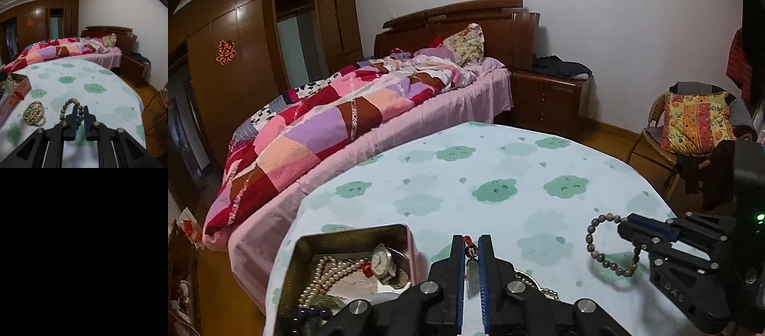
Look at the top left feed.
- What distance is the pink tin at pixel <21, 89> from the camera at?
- 0.20 meters
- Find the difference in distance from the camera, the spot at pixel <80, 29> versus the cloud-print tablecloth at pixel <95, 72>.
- 2.55 meters
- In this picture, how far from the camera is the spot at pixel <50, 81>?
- 0.28 meters
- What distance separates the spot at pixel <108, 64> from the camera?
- 1.30 meters
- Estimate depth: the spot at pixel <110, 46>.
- 1.44 meters
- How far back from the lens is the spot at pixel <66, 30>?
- 2.74 meters
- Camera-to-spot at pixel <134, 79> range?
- 1.26 meters
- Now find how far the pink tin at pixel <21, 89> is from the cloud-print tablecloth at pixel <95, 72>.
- 0.29 meters
